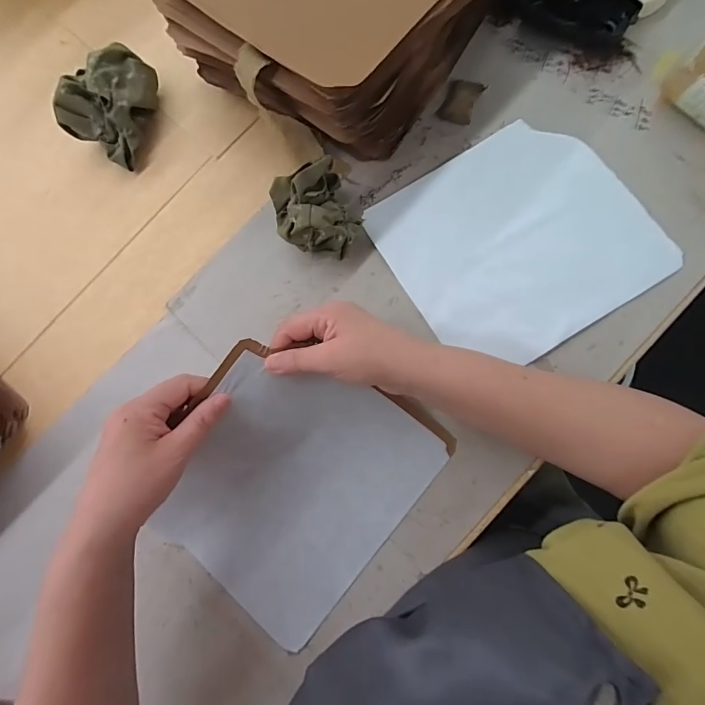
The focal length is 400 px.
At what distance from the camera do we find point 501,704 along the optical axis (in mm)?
207

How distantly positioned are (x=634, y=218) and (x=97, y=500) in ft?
1.64

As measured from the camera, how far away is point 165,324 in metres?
0.41

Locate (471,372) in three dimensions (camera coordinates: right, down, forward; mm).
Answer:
(89, 15, 304)

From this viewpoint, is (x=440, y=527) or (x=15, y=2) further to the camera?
(x=15, y=2)

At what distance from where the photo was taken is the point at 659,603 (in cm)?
19.4

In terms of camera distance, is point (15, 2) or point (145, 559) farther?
point (15, 2)

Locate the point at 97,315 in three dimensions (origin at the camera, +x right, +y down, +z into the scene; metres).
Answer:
(-0.276, -0.041, 0.427)

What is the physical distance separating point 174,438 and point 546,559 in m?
0.27

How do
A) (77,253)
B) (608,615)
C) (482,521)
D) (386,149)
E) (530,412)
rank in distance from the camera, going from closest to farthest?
(608,615) → (530,412) → (482,521) → (386,149) → (77,253)

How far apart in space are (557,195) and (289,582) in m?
0.44

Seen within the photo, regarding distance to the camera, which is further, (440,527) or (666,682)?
(440,527)

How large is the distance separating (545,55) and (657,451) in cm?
40.5

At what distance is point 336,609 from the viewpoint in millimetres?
360

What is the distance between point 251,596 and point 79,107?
513 mm

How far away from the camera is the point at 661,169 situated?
393 millimetres

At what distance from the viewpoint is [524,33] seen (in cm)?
42.8

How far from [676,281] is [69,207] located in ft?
2.07

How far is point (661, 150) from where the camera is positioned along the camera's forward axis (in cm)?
39.2

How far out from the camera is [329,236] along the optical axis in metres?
0.37

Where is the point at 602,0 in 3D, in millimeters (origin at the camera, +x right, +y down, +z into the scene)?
(253, -356, 405)

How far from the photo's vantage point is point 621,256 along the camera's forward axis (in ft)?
1.21

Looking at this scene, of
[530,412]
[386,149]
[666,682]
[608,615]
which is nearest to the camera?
[666,682]
